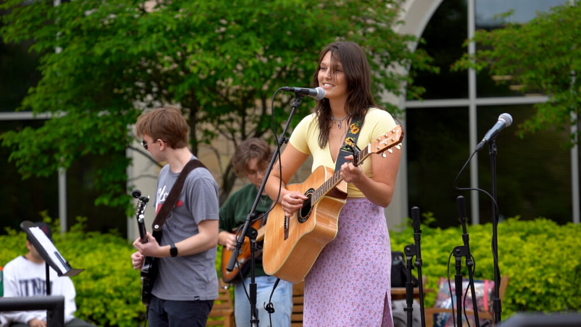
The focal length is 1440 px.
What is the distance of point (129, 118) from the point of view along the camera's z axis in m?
14.7

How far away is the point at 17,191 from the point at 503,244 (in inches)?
340

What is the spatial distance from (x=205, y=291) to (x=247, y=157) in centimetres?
178

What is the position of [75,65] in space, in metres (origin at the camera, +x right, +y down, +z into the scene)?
(-2.21, -1.01, 14.77)

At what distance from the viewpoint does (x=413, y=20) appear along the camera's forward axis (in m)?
18.9

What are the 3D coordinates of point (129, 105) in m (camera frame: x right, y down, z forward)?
(-1.71, -0.61, 15.21)

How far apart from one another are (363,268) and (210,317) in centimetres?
666

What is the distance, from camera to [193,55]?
1330cm

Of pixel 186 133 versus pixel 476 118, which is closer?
pixel 186 133

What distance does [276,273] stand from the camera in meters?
6.93

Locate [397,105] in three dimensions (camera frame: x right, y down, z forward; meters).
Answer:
(1.35, -0.73, 18.09)

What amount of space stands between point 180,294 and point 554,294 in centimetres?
595

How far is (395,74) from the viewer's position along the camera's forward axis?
16.0 metres

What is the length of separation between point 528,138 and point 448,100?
1.24 m

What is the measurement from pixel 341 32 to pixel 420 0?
15.6ft

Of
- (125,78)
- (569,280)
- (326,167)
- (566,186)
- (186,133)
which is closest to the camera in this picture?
(326,167)

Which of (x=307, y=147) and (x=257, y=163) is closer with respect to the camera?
(x=307, y=147)

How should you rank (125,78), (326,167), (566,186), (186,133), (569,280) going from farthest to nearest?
(566,186)
(125,78)
(569,280)
(186,133)
(326,167)

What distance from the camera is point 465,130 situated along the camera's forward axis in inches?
763

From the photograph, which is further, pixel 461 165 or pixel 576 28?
pixel 461 165

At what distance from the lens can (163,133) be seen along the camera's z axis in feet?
25.6

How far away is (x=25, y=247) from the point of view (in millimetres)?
15750

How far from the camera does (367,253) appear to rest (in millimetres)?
6387
